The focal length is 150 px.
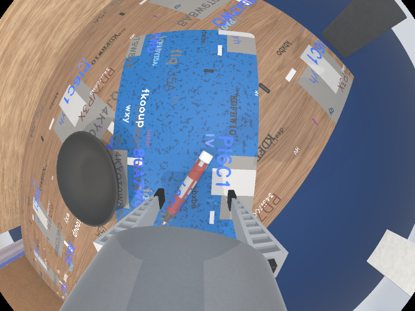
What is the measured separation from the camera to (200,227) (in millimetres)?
207

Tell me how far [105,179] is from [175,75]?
0.190 m

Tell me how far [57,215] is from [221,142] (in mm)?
398

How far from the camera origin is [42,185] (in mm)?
218

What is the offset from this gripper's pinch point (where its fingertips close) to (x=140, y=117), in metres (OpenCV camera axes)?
(-0.084, -0.093, 0.056)

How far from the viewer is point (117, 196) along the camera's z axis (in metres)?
0.171

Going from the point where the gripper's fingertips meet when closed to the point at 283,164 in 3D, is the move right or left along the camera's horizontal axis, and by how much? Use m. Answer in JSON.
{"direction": "right", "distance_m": 0.118}

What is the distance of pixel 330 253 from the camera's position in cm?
81.4

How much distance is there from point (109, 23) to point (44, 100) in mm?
242

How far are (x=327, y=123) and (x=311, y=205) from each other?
2.793 feet

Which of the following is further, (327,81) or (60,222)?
(60,222)

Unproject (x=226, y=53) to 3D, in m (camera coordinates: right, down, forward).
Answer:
(0.028, -0.152, 0.194)

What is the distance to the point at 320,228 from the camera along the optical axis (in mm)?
807

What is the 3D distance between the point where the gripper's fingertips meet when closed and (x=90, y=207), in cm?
20.1

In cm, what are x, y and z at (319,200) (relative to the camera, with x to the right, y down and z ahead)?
(73.0, 29.6, 79.8)

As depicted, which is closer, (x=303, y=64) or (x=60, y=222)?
(x=303, y=64)

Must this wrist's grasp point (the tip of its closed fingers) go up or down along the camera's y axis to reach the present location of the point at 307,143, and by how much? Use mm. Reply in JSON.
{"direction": "up", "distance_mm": 57}

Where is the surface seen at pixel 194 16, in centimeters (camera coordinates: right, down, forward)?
(-2.2, -24.1, 19.2)

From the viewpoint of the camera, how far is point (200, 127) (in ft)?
0.657

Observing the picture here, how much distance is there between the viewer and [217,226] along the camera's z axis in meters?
0.206

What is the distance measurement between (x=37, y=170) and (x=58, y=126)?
0.505ft

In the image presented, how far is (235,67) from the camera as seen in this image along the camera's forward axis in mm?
195

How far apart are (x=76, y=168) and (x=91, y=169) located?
40mm

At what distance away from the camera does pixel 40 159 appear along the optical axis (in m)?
0.215

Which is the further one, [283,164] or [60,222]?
[60,222]
